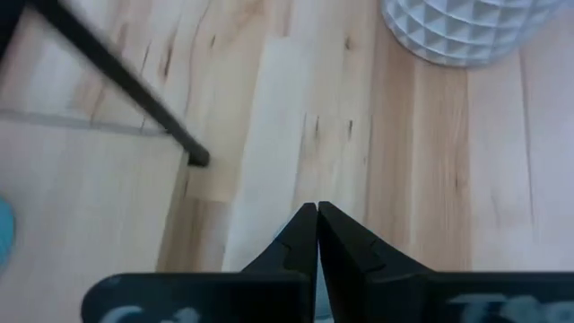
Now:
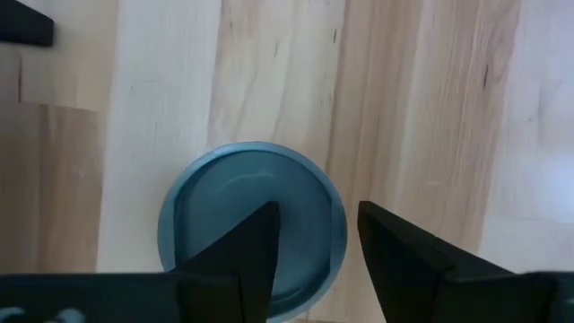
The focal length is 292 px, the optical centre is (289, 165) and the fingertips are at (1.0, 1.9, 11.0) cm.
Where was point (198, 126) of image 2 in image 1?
[285, 213]
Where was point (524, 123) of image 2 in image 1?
[485, 213]
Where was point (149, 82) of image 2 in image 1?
[257, 187]
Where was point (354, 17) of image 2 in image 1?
[374, 150]
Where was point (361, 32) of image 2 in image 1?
[379, 158]
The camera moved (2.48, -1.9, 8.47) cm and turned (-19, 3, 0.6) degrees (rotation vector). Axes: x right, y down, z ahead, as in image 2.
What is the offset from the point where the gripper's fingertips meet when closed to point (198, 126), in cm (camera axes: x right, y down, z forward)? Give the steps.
Match in image 1: (285, 213)
Lens distortion: small
Without the rotation = (285, 213) rotated by (19, -3, -0.6) degrees = (270, 115)
Shift in x = 270 - 198 = 72 px
Pixels from centre = 270 - 289 = -19 px
Depth = (focal length × move right - pixels from centre × move ahead) / shift = (292 × 2.48 - (-19) × 8.47) / 72 = (724.16 - (-160.93)) / 72 = 885.09 / 72 = 12.3 cm
Right of the camera = (x - centre x) × depth / focal length = (198 - 289) × 12.3 / 292 = -3.8 cm
Down from the camera = (y - centre y) × depth / focal length = (126 - 165) × 12.3 / 292 = -1.6 cm
From the fingertips = (right, down, depth) - fingertips = (-3.8, -1.6, 12.3) - (1.0, 1.9, 11.0) = (-4.8, -3.5, 1.3) cm
Would closing now pinch that exact spot? no
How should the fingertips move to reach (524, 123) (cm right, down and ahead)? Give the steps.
Match in image 1: (485, 213)
Lens distortion: small
Without the rotation = (485, 213) rotated by (19, -3, -0.6) degrees = (464, 113)
Shift in x = 464 - 524 = -60 px
Pixels from centre = 464 - 289 = 175 px
Depth = (focal length × move right - pixels from centre × move ahead) / shift = (292 × 2.48 - 175 × 8.47) / (-60) = (724.16 - 1482.25) / (-60) = -758.09 / (-60) = 12.6 cm
Right of the camera ≈ 10.3 cm
Down from the camera ≈ -1.8 cm
From the fingertips = (right, down, depth) - fingertips = (10.3, -1.8, 12.6) - (1.0, 1.9, 11.0) = (9.3, -3.7, 1.6) cm
Would closing now pinch that exact spot? no
